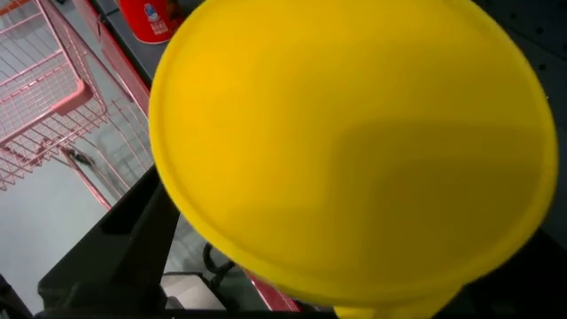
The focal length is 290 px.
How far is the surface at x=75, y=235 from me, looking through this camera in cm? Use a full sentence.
Looking through the camera, the surface at x=75, y=235 is about 126 centimeters away.
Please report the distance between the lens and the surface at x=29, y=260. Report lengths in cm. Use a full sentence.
The estimated depth of the surface at x=29, y=260 from the camera is 125 centimeters.
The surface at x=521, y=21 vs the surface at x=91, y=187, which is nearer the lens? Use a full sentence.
In the depth comparison of the surface at x=521, y=21 and the surface at x=91, y=187, the closer one is the surface at x=521, y=21.
